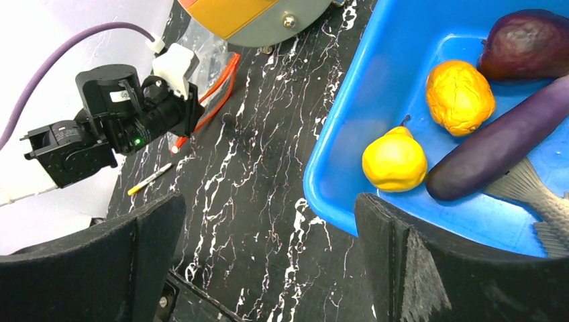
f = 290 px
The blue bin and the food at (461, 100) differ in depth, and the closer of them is the food.
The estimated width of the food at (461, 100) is 3.1 in.
